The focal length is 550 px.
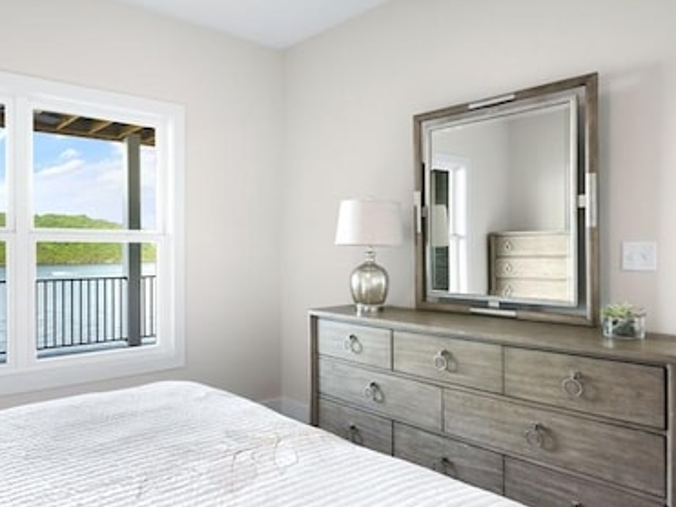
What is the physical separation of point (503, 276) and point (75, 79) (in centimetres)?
254

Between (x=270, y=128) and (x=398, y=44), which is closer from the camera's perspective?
(x=398, y=44)

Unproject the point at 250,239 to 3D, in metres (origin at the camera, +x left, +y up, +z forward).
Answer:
(0.63, 0.10, 3.87)

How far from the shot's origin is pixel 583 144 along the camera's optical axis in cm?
256

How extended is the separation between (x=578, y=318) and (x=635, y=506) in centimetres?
80

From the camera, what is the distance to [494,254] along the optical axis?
9.38ft

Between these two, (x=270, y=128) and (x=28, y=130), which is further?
(x=270, y=128)

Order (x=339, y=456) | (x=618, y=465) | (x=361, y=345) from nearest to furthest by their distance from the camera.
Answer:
(x=339, y=456) < (x=618, y=465) < (x=361, y=345)

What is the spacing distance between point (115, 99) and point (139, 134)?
0.40 meters

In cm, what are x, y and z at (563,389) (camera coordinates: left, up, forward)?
(-79, -48, 210)

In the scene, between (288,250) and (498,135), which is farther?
(288,250)

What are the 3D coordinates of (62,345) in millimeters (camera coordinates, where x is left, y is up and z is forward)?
(2444, -816, 4613)

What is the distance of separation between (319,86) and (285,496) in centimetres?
315

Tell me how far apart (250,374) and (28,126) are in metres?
2.15

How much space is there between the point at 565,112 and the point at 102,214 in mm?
2665

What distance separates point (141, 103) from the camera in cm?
326

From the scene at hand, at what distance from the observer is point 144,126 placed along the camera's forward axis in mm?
3472

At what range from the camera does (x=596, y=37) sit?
257cm

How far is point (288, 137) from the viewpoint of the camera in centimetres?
403

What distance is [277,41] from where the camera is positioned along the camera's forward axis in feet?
12.7

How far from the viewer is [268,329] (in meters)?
3.98

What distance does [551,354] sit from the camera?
2.15m

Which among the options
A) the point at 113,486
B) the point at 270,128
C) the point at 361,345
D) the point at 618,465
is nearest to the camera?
the point at 113,486
